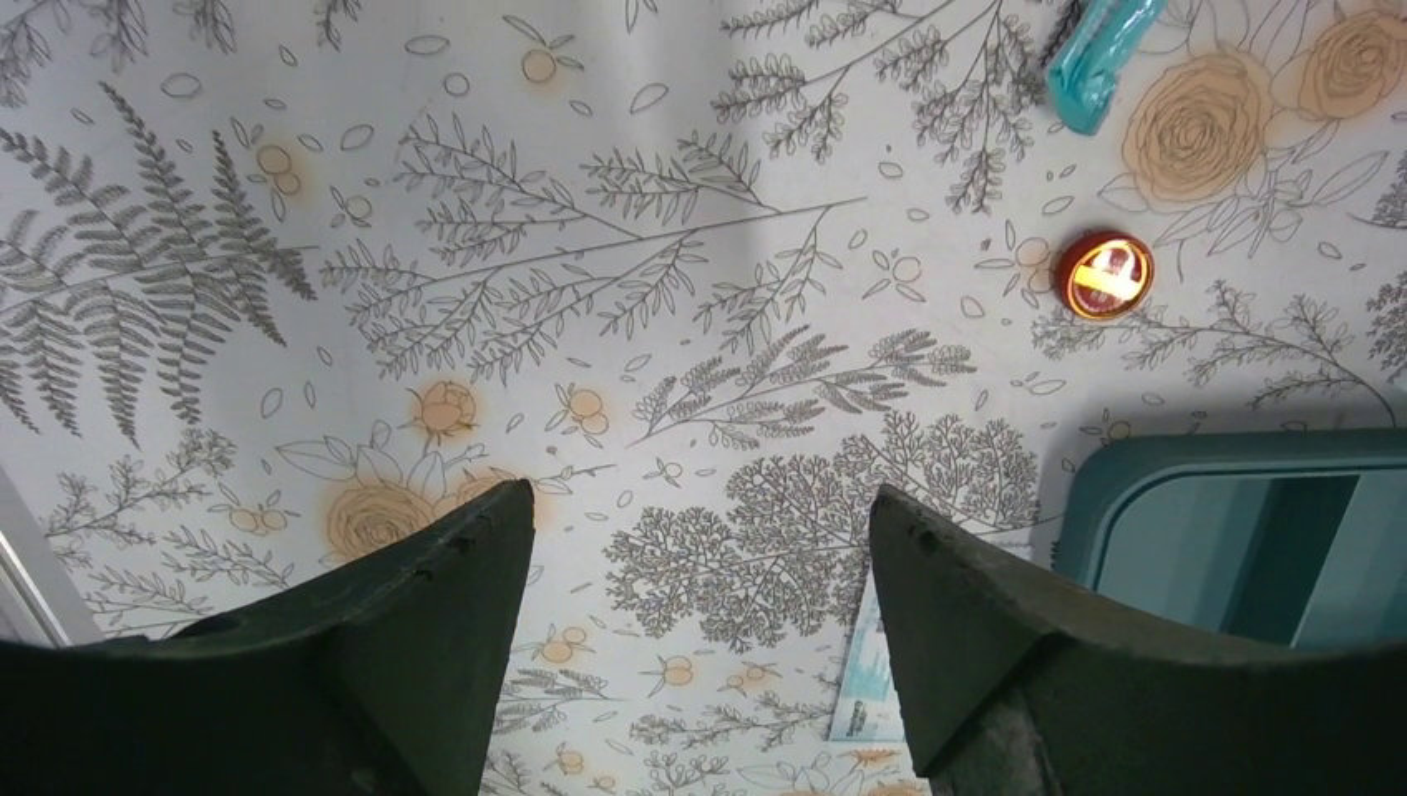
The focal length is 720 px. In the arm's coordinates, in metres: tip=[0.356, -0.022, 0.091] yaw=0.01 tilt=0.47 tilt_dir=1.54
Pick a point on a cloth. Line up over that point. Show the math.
Cloth: pixel (697, 516)
Where the gripper would land: (694, 365)
Error right in the image ≈ 0.000 m
Error up in the image ≈ -0.056 m
Image right, in the arm's axes = (cos(yaw), sin(yaw)) = (cos(0.01), sin(0.01)) = (1.000, 0.010)
Image up, in the arm's axes = (-sin(yaw), cos(yaw)) = (-0.010, 1.000)
Move = error right × image right + error up × image up = 0.000 × (1.000, 0.010) + (-0.056) × (-0.010, 1.000) = (0.001, -0.056) m
Target = tip + move = (0.356, -0.022) + (0.001, -0.056) = (0.357, -0.078) m
Distance to move = √(0.001² + (-0.056)²) = 0.056 m
Already lined up (within 0.02 m)? 0.056 ≥ 0.02, so no
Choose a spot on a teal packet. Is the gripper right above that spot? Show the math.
Teal packet: pixel (1099, 58)
Where the gripper would land: (694, 365)
Error right in the image ≈ 0.103 m
Error up in the image ≈ 0.087 m
Image right, in the arm's axes = (cos(yaw), sin(yaw)) = (cos(0.01), sin(0.01)) = (1.000, 0.010)
Image up, in the arm's axes = (-sin(yaw), cos(yaw)) = (-0.010, 1.000)
Move = error right × image right + error up × image up = 0.103 × (1.000, 0.010) + 0.087 × (-0.010, 1.000) = (0.102, 0.088) m
Target = tip + move = (0.356, -0.022) + (0.102, 0.088) = (0.458, 0.066) m
Distance to move = √(0.102² + 0.088²) = 0.135 m
Lined up (within 0.02 m)? 0.135 ≥ 0.02, so no
